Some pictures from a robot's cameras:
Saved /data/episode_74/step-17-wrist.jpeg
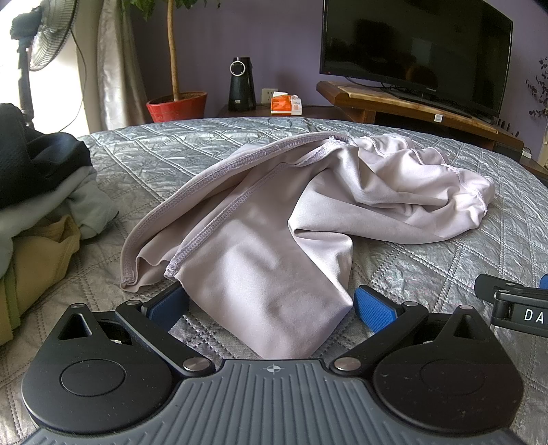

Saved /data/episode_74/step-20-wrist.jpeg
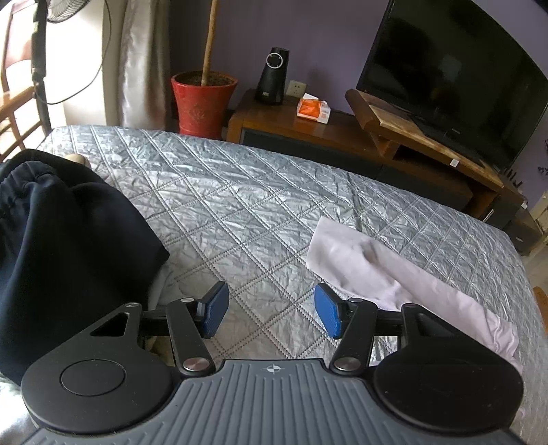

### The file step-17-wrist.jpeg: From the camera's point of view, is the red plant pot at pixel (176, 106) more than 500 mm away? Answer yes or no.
yes

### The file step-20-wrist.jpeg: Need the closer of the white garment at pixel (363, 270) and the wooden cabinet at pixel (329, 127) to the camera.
the white garment

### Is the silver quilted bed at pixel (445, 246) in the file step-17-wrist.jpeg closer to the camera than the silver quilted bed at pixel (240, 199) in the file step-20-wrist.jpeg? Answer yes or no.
yes

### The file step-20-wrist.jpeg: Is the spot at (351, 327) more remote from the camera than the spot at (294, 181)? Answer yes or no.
no

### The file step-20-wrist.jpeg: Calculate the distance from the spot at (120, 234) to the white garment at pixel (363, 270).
250 mm

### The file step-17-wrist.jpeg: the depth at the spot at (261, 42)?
886 mm

